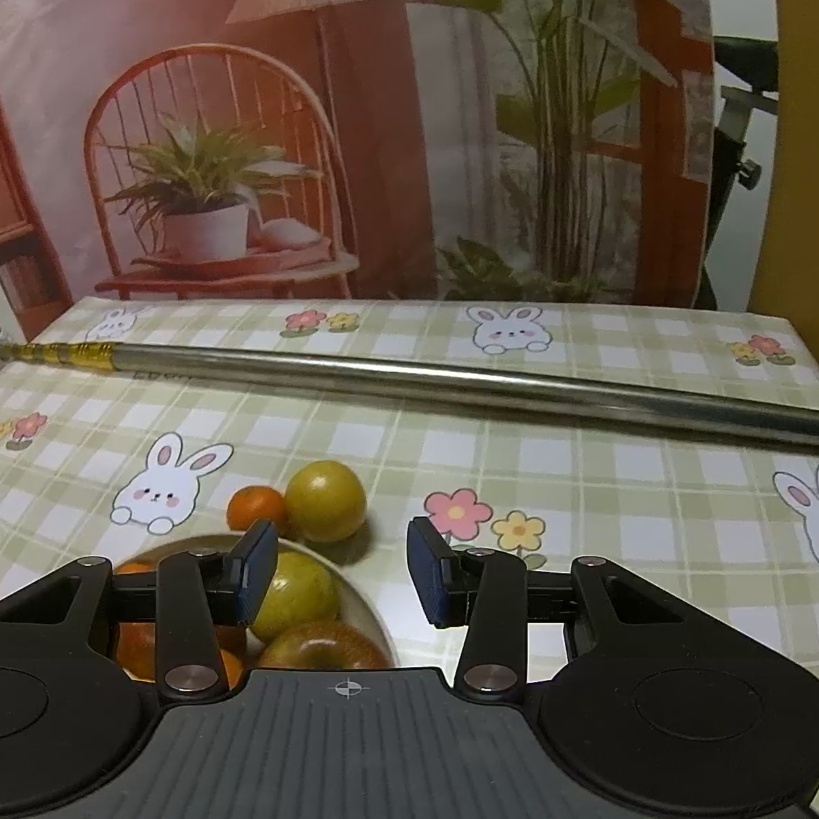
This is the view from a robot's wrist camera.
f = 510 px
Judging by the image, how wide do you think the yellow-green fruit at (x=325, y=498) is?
45 millimetres
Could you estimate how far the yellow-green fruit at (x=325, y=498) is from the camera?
273 millimetres
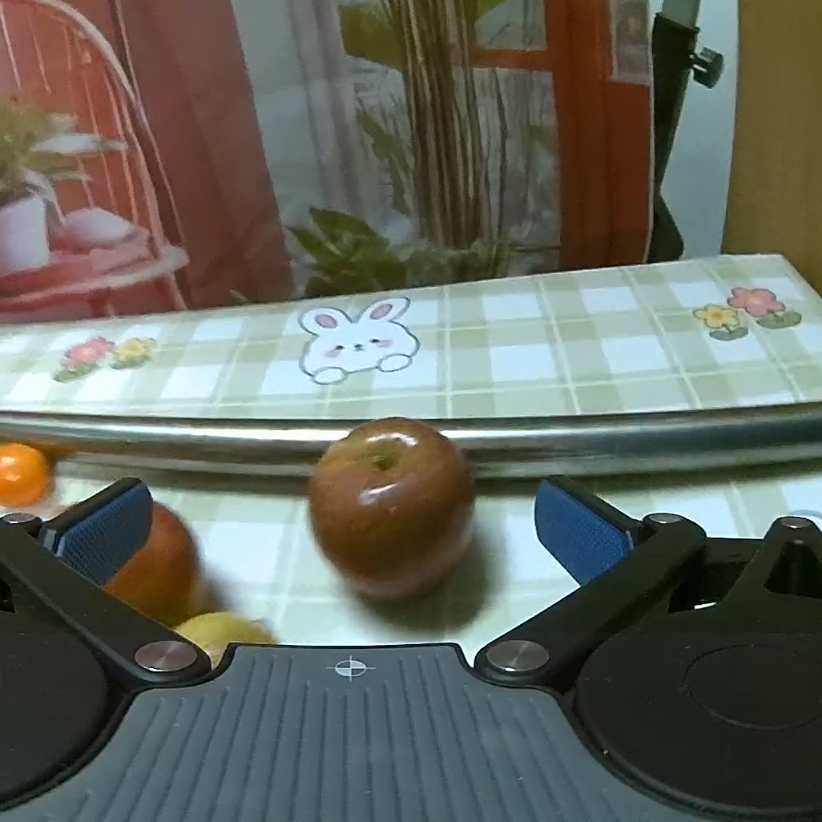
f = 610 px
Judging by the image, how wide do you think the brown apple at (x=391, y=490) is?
58 millimetres
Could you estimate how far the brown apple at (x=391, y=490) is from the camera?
195 millimetres
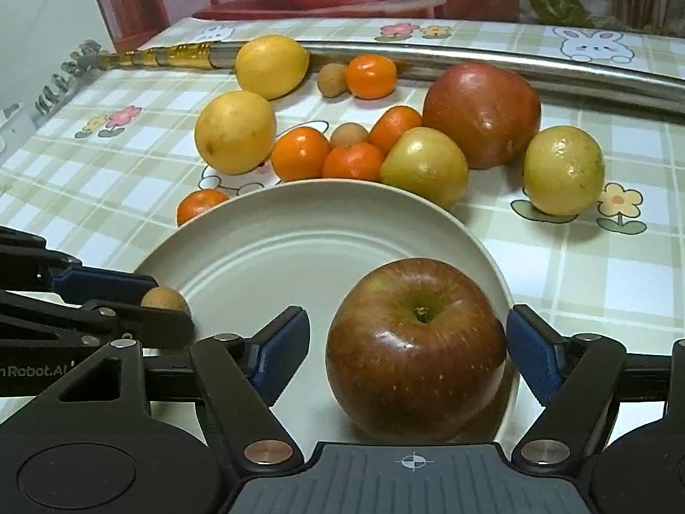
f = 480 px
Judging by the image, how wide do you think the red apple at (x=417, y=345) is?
56 millimetres
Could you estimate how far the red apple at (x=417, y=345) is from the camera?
126 millimetres
